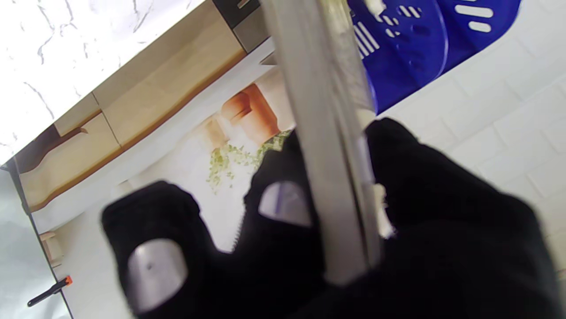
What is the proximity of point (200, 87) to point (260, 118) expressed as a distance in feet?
0.493

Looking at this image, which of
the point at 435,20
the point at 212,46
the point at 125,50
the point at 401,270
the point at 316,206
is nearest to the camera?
the point at 401,270

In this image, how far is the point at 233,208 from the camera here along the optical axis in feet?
1.761

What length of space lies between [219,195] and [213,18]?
0.375 meters

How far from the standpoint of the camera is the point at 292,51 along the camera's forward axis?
0.250 feet

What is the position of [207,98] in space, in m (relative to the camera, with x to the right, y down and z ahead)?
(-0.152, -0.136, 0.534)

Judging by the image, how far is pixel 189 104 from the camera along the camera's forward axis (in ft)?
1.778

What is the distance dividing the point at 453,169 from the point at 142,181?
2.132 ft

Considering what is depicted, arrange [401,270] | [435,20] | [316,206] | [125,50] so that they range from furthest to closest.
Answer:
[125,50]
[435,20]
[316,206]
[401,270]

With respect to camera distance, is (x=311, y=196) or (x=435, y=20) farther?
(x=435, y=20)

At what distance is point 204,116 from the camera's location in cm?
54.2

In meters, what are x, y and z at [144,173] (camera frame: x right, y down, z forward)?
(-0.322, 0.032, 0.590)

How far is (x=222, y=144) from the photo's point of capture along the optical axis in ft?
1.770

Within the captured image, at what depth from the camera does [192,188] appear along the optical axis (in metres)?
0.564

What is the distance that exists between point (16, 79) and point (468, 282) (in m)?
0.476

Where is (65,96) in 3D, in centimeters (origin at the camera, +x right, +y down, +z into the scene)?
(-33.1, -9.9, 37.3)

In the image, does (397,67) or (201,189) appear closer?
(397,67)

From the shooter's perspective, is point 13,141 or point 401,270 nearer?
point 401,270

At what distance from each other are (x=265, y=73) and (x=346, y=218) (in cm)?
47.7

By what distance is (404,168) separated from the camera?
0.072 m

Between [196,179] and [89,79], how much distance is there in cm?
27.5

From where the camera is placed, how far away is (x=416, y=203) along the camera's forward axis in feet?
0.219

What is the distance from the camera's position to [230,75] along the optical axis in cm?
51.5
